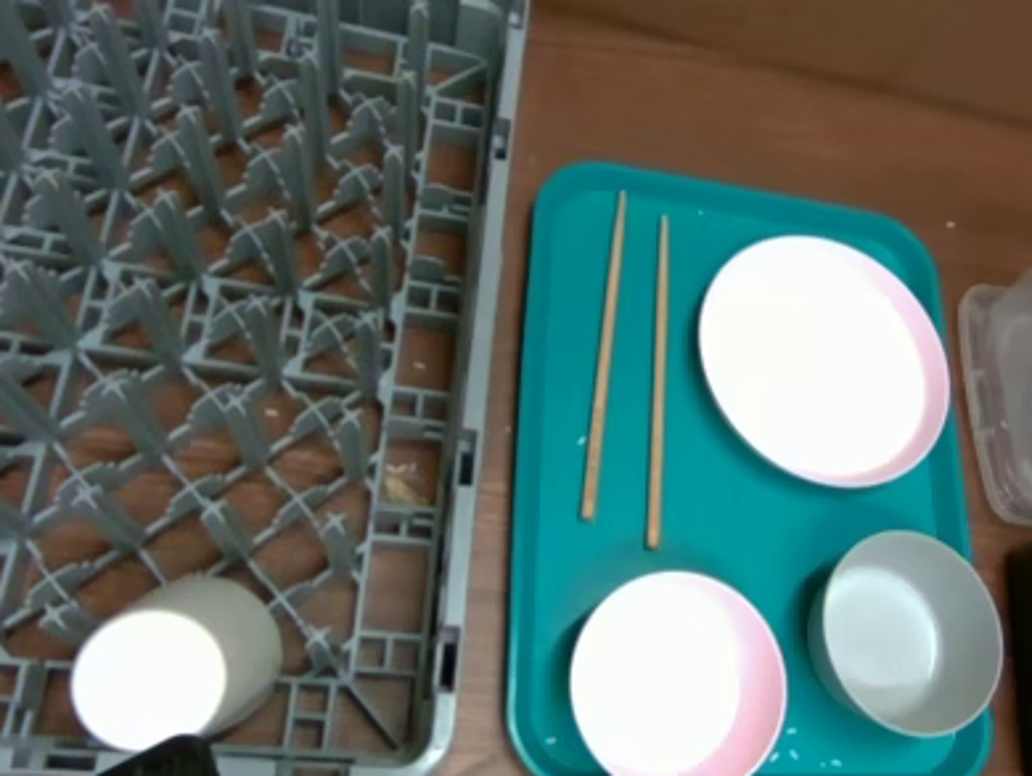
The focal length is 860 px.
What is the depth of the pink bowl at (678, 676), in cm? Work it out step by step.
Real span ≈ 11.8 cm
Edges: (570, 687), (784, 687)
Apparent span = 784 - 570 = 214 px
Depth = focal length × real span / apparent span = 860 × 11.8 / 214 = 47.4 cm
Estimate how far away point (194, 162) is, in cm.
47.5
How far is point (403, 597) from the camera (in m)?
0.471
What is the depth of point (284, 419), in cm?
48.6
